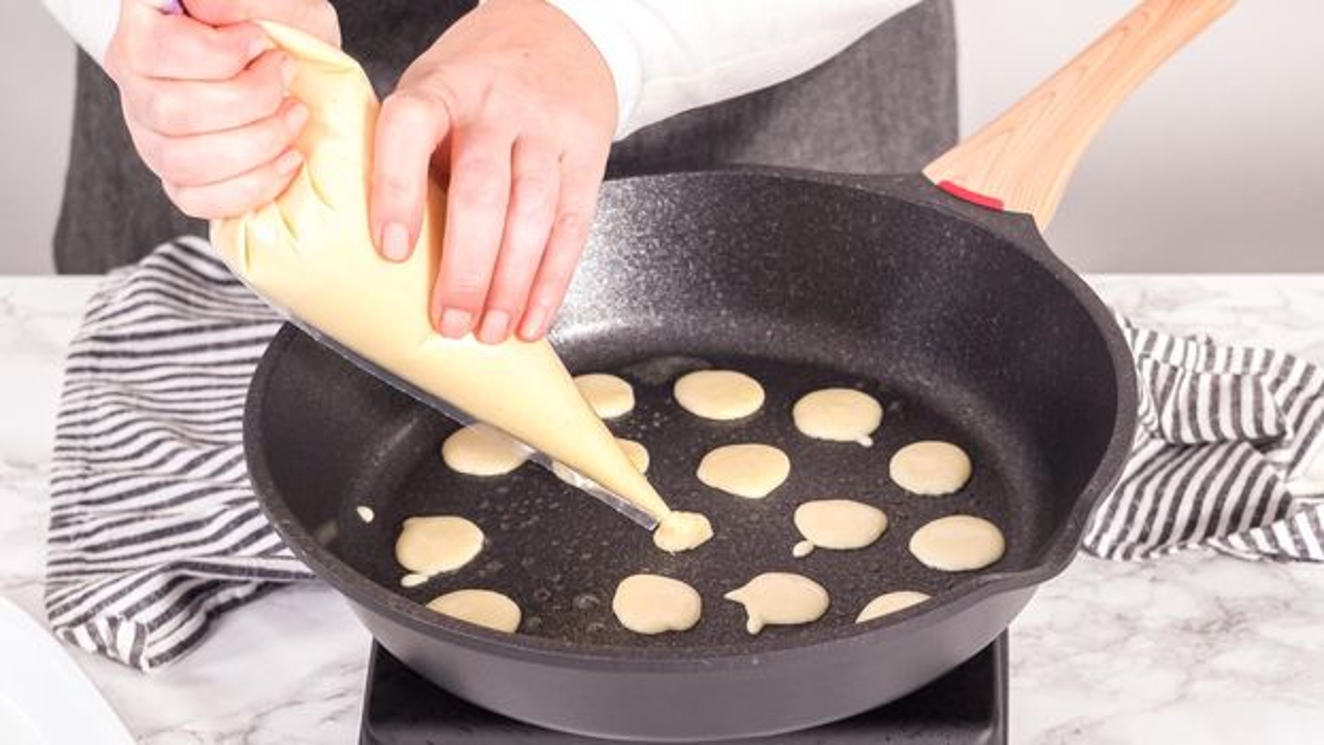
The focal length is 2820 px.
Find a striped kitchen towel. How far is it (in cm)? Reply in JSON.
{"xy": [158, 462], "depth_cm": 111.6}
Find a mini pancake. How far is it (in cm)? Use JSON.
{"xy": [718, 394], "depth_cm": 108.5}
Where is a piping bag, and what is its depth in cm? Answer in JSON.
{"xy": [394, 296], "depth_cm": 92.3}
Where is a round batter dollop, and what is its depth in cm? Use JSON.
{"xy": [780, 601], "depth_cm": 96.6}
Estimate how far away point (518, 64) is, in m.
0.993
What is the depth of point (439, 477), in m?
1.053
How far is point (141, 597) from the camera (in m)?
1.035
